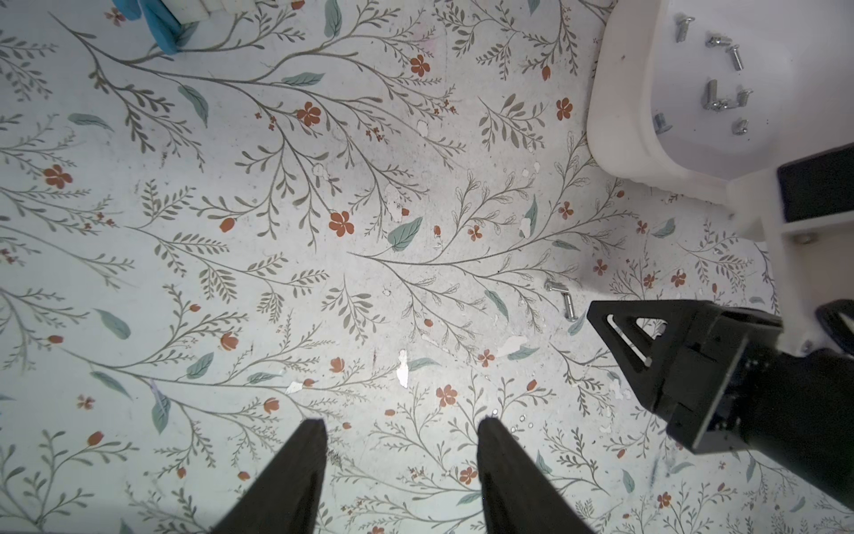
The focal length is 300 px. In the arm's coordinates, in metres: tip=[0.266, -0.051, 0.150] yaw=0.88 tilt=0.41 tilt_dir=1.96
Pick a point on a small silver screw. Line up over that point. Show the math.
Small silver screw: at (686, 21)
Going straight down, the gripper lands at: (371, 311)
Error right in the image ≈ 0.268 m
Error up in the image ≈ 0.222 m
Image right, in the arm's axes = (cos(yaw), sin(yaw)) = (cos(0.88), sin(0.88)) = (0.637, 0.771)
Image up, in the arm's axes = (-sin(yaw), cos(yaw)) = (-0.771, 0.637)
Move = error right × image right + error up × image up = 0.268 × (0.637, 0.771) + 0.222 × (-0.771, 0.637) = (0.000, 0.348) m
Target = tip + move = (0.266, -0.051) + (0.000, 0.348) = (0.266, 0.297) m
Length of the move = √(0.000² + 0.348²) = 0.348 m
Lined up before the move (within 0.02 m)? 0.348 ≥ 0.02, so no
